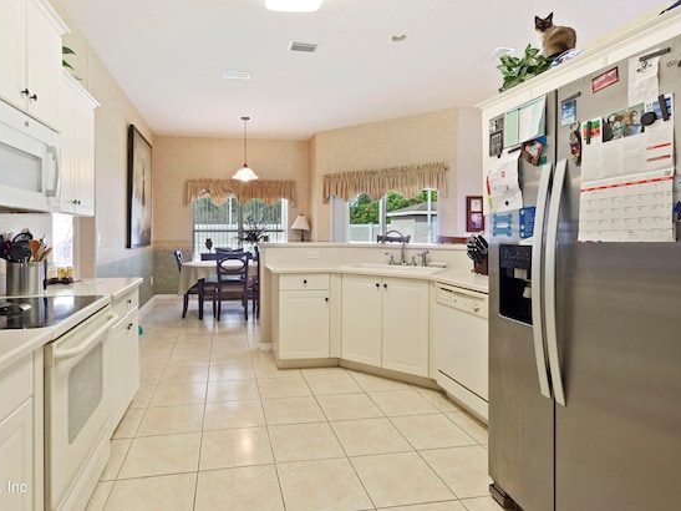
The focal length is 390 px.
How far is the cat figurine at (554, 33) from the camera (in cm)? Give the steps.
Endpoints: (550, 12), (562, 53)
True size ≈ 19.0 cm
Size in pixels = √((562 - 550)² + (53 - 12)²) = 43 px
Depth = focal length × true size / size in pixels = 390 × 19.0 / 43 = 172.3 cm
